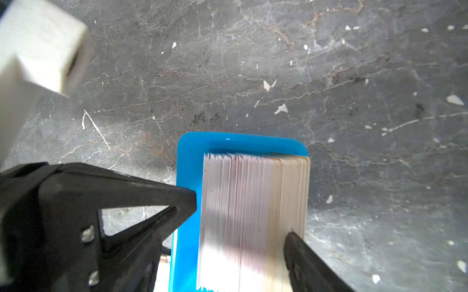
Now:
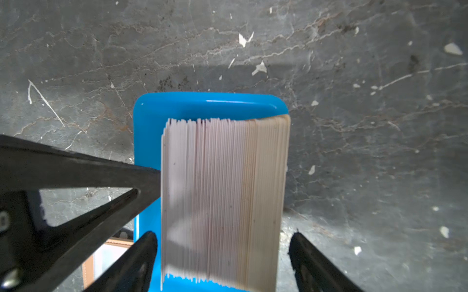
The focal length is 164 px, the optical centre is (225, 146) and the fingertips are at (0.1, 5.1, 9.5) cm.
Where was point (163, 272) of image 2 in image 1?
[198, 285]
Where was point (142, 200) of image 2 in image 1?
[180, 216]
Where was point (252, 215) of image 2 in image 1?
[278, 239]
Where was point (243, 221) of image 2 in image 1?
[270, 243]
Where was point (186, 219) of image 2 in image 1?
[220, 239]
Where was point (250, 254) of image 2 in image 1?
[276, 273]
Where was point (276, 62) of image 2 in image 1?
[295, 104]
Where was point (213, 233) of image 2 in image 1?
[244, 252]
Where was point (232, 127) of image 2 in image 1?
[261, 164]
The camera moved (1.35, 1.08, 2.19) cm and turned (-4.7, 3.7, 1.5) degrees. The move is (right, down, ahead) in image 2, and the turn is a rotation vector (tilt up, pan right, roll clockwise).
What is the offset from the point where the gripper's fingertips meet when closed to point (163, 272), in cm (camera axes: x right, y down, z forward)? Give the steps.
Same point in image 1: (198, 285)
Lens distortion: small
Without the rotation = (198, 285) rotated by (4.7, -3.7, -1.5) degrees = (192, 265)
Parallax in x = 192 - 163 = 29 px
Pixels from centre = 192 - 225 = -33 px
Depth = (focal length · move right - pixels from centre · move ahead) / parallax = (164 · 1.35 - (-33) · 2.19) / 29 = (221.4 - (-72.27)) / 29 = 293.67 / 29 = 10.1 cm
Right of the camera ≈ -3.8 cm
Down from the camera ≈ 7.3 cm
Offset = (right, down, depth) - fingertips = (-3.8, 7.3, 10.1) - (0.1, 5.1, 9.5) = (-3.9, 2.2, 0.6) cm
Would closing now pinch that exact spot? no
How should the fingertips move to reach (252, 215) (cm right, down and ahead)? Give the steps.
Same point in image 1: (278, 239)
Lens distortion: small
Without the rotation = (278, 239) rotated by (4.7, -3.7, -1.5) degrees = (267, 219)
Parallax in x = 267 - 252 = 15 px
Pixels from centre = 267 - 225 = 42 px
Depth = (focal length · move right - pixels from centre · move ahead) / parallax = (164 · 1.35 - 42 · 2.19) / 15 = (221.4 - 91.98) / 15 = 129.42 / 15 = 8.6 cm
Right of the camera ≈ 1.4 cm
Down from the camera ≈ 3.4 cm
Offset = (right, down, depth) - fingertips = (1.4, 3.4, 8.6) - (0.1, 5.1, 9.5) = (1.3, -1.7, -0.9) cm
Would closing now pinch that exact spot? no
